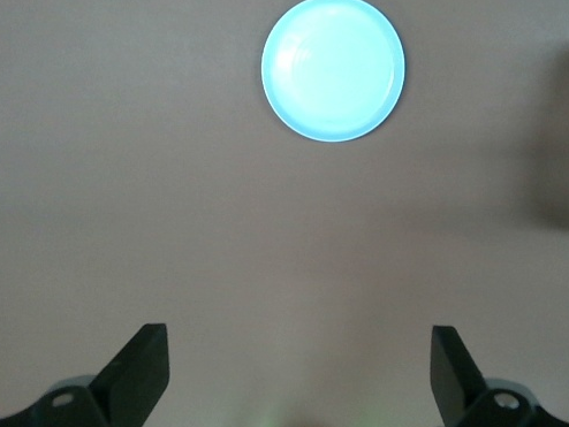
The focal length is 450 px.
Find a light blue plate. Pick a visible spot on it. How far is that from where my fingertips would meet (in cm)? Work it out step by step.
Where the fingertips would meet: pixel (299, 350), depth ≈ 16.4 cm
Light blue plate: pixel (332, 55), depth ≈ 58.1 cm
Forward = object depth - fingertip depth = 58.1 - 16.4 = 41.7 cm
Right of the fingertips ≈ 1.7 cm
Down from the fingertips ≈ -22.7 cm
Total distance = √(forward² + right² + down²) = √(41.7² + 1.7² + (-22.7)²) = 47.5 cm
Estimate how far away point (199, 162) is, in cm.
63.1
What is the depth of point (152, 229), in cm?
65.6
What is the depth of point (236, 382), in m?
0.70
